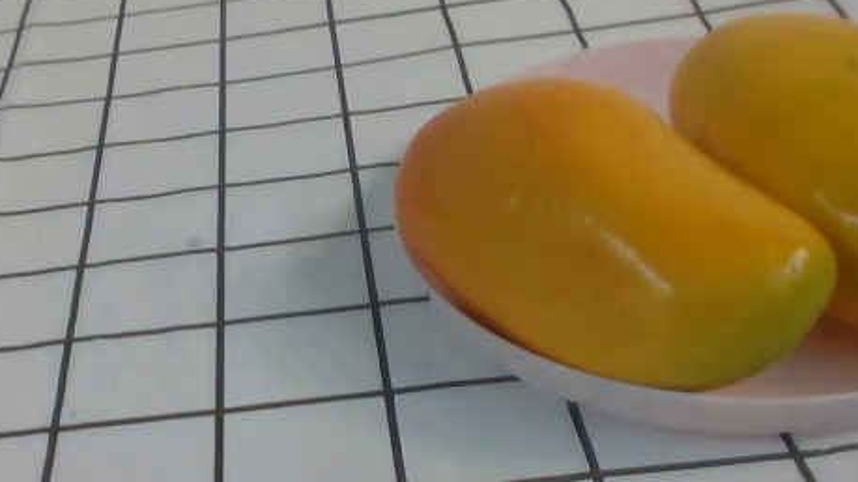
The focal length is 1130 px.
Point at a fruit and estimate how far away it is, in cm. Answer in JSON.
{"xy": [559, 213], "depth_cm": 28.2}
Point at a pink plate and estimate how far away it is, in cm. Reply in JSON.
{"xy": [817, 391], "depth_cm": 29.5}
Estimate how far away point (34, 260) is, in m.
0.41
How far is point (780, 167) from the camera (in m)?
0.29
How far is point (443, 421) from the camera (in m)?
0.31
